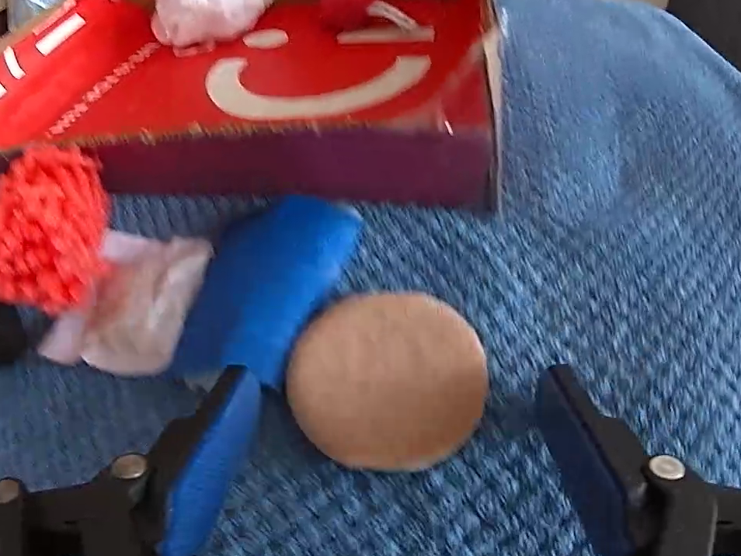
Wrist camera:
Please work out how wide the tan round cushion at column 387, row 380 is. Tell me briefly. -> roughly 5.2 centimeters
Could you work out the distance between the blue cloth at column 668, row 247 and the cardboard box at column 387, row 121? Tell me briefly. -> Roughly 11.1 centimeters.
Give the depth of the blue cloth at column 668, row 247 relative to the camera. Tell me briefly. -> Roughly 15.6 centimeters.
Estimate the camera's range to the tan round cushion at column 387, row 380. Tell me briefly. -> About 11.8 centimeters from the camera.
